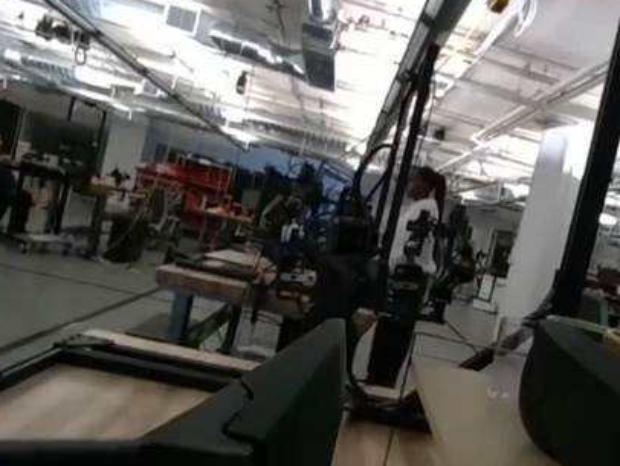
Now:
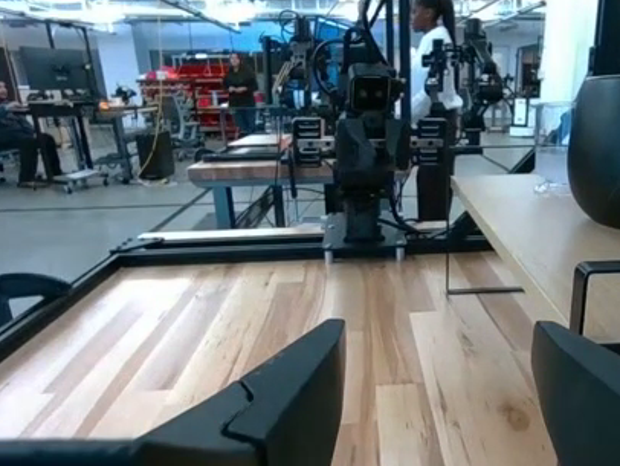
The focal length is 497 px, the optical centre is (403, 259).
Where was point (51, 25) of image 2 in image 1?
[76, 100]
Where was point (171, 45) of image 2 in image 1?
[181, 145]
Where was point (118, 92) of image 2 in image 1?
[113, 173]
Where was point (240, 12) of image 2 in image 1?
[253, 135]
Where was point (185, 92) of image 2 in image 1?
[177, 189]
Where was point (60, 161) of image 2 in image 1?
[28, 219]
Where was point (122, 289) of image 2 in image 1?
[52, 389]
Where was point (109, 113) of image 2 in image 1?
[96, 189]
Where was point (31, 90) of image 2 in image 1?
[29, 150]
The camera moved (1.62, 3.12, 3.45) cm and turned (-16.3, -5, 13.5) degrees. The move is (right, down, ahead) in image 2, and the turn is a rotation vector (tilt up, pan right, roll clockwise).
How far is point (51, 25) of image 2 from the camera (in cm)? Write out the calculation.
Match in image 1: (76, 100)
Lens distortion: small
With the camera's turn undone = (76, 100) rotated by (16.3, 5, -13.5) degrees = (56, 27)
Shift in x = 56 - 51 = 5 px, too small to triangulate
Depth ~ 403.7 cm
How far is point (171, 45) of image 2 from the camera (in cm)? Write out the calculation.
Match in image 1: (181, 145)
Lens distortion: small
With the camera's turn undone = (181, 145) rotated by (16.3, 5, -13.5) degrees = (174, 47)
Shift in x = 174 - 171 = 3 px, too small to triangulate
Depth ~ 418.7 cm
